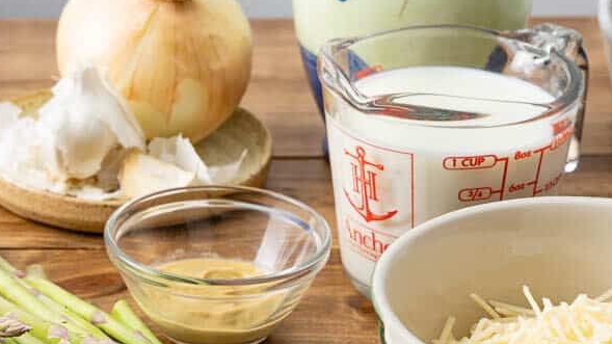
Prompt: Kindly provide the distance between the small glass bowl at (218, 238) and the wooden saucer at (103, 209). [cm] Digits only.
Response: 5.3

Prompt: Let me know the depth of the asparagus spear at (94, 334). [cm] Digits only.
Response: 77.1

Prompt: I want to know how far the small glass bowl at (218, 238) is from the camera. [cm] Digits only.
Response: 85.0

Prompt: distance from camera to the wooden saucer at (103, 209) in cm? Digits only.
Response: 87.0

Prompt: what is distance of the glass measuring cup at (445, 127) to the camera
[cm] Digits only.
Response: 77.5

